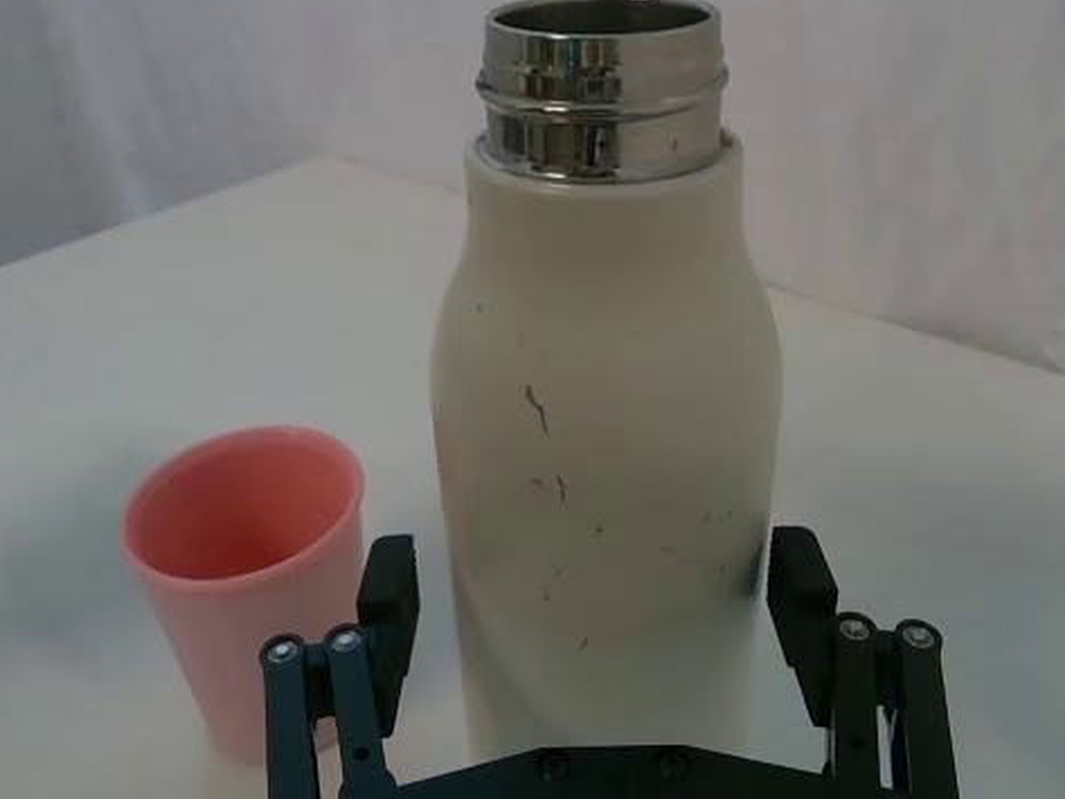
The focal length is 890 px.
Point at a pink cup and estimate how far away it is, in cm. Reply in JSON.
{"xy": [244, 530], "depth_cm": 28.8}
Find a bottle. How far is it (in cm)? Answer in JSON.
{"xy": [609, 358], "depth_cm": 13.9}
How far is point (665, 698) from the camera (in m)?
0.175
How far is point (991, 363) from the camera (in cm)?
46.0
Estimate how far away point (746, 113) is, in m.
0.505
